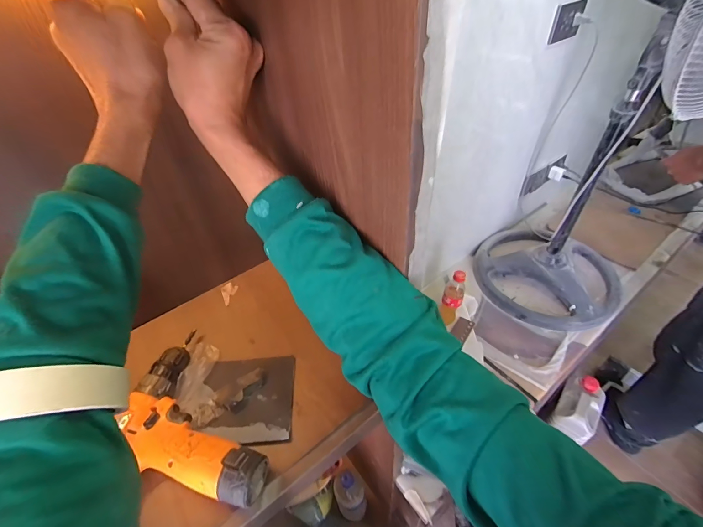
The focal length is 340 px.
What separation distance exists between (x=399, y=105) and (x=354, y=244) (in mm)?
123

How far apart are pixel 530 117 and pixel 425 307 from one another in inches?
35.39

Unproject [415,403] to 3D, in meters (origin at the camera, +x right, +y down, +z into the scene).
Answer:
(0.046, 0.100, 0.245)

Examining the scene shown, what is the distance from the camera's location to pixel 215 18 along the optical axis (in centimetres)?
26.9

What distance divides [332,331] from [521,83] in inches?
34.58

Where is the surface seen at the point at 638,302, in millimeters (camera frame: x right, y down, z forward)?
(1231, 165, 1468)

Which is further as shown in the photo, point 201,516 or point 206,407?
point 206,407

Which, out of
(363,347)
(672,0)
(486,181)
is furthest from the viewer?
(486,181)

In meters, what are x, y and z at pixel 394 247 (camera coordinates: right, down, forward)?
(0.035, -0.013, 0.280)

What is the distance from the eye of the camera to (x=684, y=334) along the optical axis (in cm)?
72.8

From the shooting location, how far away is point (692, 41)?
47.5 centimetres

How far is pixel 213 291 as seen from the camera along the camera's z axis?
1.869ft

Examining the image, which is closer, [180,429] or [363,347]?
[363,347]

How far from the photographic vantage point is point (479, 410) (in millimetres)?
224

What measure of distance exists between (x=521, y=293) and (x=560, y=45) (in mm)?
663

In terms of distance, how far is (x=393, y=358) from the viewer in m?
0.26

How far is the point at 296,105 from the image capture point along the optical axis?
1.000 ft

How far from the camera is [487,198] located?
1082 mm

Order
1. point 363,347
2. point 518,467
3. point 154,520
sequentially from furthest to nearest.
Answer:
point 154,520 → point 363,347 → point 518,467

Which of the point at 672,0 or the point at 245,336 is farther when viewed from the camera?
the point at 672,0

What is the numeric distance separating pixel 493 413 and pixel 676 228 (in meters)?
1.41

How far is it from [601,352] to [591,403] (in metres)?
0.48

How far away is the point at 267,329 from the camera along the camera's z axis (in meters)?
0.53
